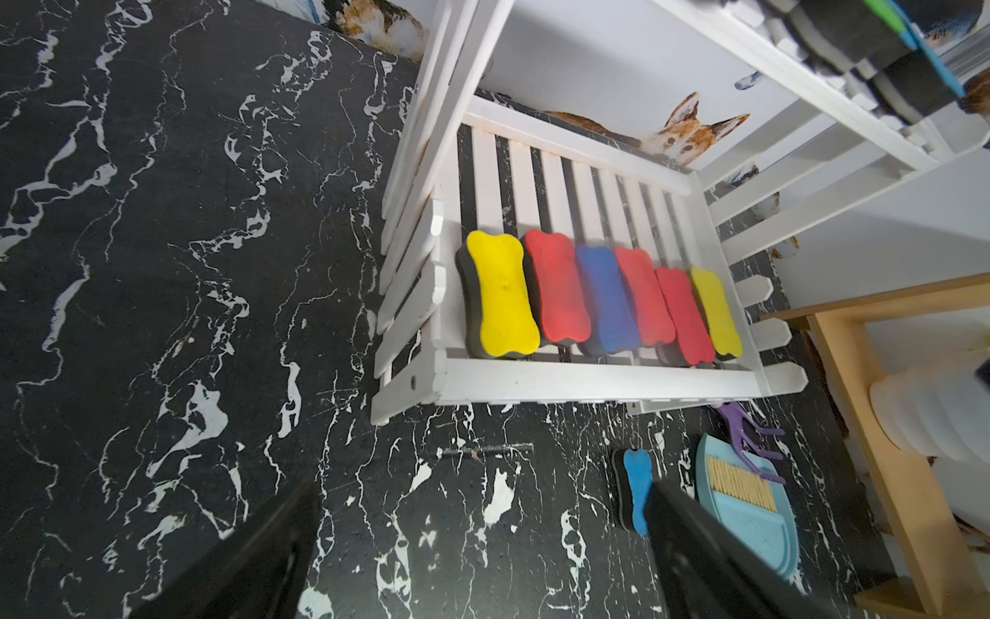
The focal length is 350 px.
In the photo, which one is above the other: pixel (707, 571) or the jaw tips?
the jaw tips
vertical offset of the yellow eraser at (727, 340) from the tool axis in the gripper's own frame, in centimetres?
6.0 centimetres down
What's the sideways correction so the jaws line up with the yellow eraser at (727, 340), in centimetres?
19.1 centimetres to the right
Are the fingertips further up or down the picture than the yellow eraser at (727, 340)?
down
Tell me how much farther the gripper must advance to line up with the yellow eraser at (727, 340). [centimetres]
16.7 centimetres
